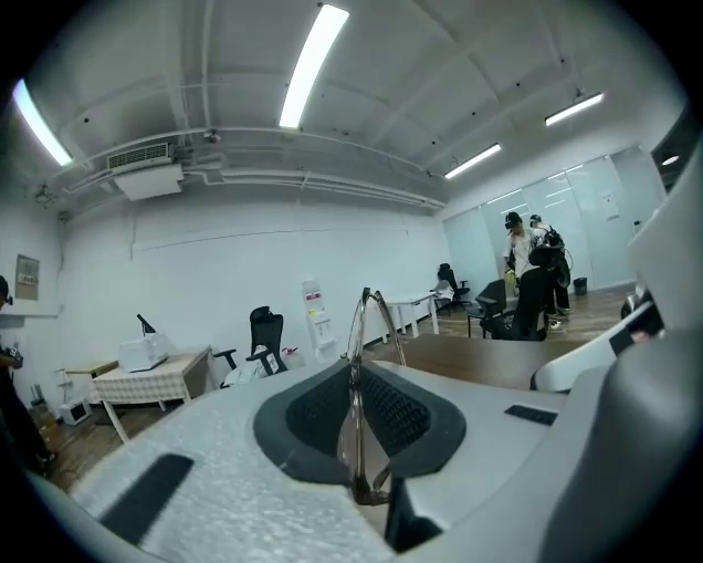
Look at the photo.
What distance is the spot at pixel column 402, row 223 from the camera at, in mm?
Looks like 3554 mm.
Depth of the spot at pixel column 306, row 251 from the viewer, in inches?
The camera is 95.8 in from the spot at pixel column 306, row 251.
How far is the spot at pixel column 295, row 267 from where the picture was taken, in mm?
Roughly 2324 mm from the viewpoint.
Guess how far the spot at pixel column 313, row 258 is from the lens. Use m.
The spot at pixel column 313, row 258 sits about 2.467 m away.
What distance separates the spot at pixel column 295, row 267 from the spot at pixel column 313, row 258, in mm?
That's roughly 302 mm.
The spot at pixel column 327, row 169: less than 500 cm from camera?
Yep
